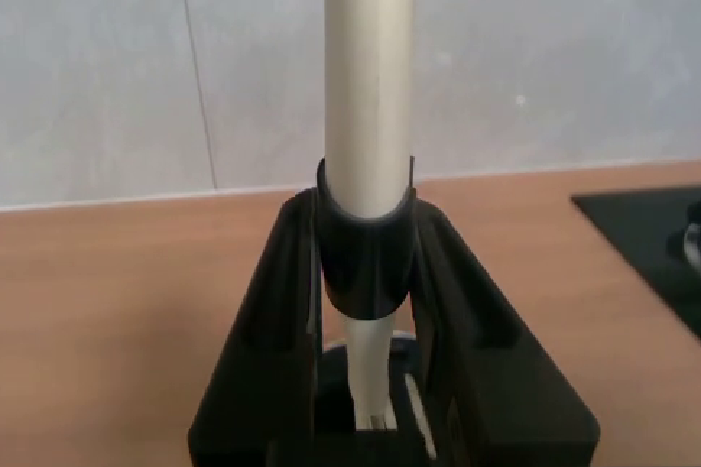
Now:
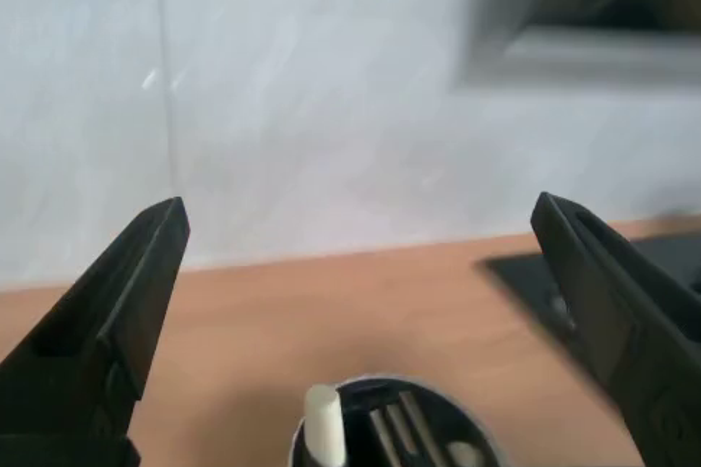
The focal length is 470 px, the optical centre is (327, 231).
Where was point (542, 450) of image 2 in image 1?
[643, 448]
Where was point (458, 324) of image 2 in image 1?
[541, 272]
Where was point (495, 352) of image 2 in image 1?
[587, 311]
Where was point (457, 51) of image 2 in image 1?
out of view
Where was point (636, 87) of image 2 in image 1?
out of view
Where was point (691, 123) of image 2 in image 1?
out of view
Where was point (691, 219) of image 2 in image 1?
out of view
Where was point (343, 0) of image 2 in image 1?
out of view
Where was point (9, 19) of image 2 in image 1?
out of view
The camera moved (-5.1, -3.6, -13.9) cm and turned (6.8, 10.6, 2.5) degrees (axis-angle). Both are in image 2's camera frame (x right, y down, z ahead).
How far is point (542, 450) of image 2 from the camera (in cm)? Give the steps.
Same point in image 1: (643, 448)
Lens distortion: small
Without the rotation = (643, 448) rotated by (-6.8, -10.6, -2.5) degrees = (553, 481)
Parallax in y = 481 - 450 = 31 px
Pixels from centre = 481 - 231 = 250 px
Depth = (focal length · move down - pixels from centre · move ahead) / parallax = (470 · (-3.6) - 250 · (-13.9)) / 31 = (-1692 - (-3475)) / 31 = 1783 / 31 = 57.5 cm
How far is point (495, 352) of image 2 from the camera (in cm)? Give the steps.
Same point in image 1: (587, 311)
Lens distortion: small
Without the rotation = (587, 311) rotated by (-6.8, -10.6, -2.5) degrees = (492, 352)
Parallax in x = 492 - 495 = -3 px, too small to triangulate
Estimated depth ≈ 72.1 cm
